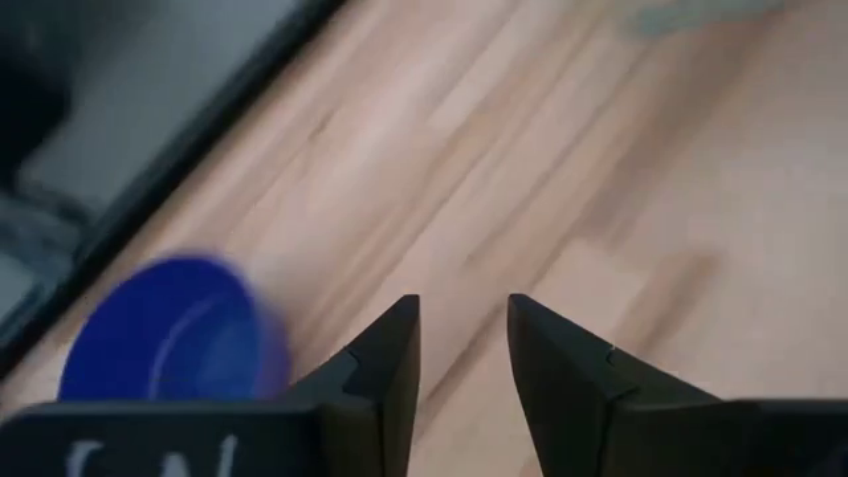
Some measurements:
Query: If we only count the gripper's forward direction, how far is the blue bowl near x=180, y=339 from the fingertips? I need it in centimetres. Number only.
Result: 12.8
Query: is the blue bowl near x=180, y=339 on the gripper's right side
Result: No
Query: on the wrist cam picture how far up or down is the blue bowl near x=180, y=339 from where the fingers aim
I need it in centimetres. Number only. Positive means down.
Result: 9.0
